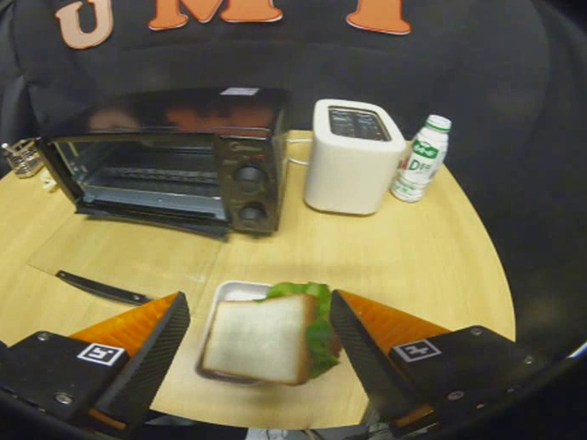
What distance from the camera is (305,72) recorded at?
58.0 cm

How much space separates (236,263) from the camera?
0.371 m

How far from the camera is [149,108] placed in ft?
1.084

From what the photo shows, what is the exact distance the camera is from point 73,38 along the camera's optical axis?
0.471 metres

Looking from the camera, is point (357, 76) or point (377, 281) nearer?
point (377, 281)

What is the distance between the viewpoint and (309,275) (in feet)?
1.191

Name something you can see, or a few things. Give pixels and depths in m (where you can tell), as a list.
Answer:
- sandwich (268, 336)
- small white bottle (424, 158): 0.402 m
- light wooden table (405, 260): 0.386 m
- black toaster oven (172, 158): 0.461 m
- wire holder (23, 156)
- oven door handle (102, 286): 0.311 m

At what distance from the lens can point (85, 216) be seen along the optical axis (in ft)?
1.409

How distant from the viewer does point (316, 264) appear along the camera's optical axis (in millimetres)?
377

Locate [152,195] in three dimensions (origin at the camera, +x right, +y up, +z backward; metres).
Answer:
(-0.232, 0.044, -0.418)

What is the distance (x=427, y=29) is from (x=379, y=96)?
248 mm

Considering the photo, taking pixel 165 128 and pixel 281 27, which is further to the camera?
pixel 281 27

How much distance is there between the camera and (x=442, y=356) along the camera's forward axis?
7.6 cm

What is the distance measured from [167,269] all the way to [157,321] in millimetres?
276

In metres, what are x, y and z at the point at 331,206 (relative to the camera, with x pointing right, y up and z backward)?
(0.058, 0.022, -0.419)

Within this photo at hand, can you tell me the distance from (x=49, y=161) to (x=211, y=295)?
35.5 centimetres

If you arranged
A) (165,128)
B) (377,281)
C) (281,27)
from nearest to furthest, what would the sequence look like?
(165,128), (377,281), (281,27)

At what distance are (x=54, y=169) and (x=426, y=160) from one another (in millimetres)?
608
